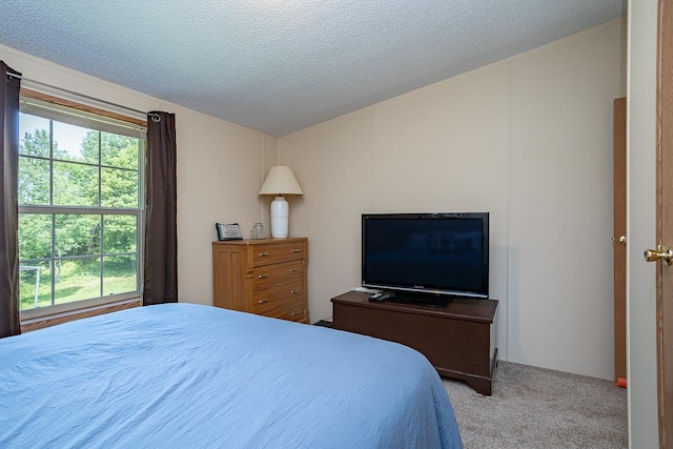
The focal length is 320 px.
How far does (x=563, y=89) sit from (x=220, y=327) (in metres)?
2.91

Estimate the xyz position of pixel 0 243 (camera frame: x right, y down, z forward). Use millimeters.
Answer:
(-1807, 102, 1746)

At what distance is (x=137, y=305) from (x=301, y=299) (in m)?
1.54

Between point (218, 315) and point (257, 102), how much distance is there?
201 centimetres

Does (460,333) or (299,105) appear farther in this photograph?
(299,105)

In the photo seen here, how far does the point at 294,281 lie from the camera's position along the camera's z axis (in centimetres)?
343

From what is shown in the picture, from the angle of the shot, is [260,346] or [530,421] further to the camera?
[530,421]

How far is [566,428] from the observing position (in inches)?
70.2

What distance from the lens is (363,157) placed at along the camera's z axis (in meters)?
3.35

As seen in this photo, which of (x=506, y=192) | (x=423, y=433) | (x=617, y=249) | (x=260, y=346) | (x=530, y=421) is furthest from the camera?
(x=506, y=192)

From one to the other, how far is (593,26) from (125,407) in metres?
3.43

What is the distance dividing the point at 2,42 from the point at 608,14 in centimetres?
377

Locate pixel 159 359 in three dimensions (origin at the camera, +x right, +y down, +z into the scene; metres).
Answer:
(-0.61, 0.46, 1.11)

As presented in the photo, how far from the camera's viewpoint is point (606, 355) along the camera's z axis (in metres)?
2.36

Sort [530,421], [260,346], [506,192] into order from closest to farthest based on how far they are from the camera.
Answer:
[260,346], [530,421], [506,192]

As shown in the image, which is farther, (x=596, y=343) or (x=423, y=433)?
(x=596, y=343)

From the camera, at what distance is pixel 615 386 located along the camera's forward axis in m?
2.24

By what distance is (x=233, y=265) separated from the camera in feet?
9.62

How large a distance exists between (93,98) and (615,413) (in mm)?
3861

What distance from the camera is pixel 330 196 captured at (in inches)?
140

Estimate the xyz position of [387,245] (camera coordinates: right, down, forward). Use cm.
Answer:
(45, 18, 284)

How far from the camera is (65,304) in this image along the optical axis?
2.18 metres

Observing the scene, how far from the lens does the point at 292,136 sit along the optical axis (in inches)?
150
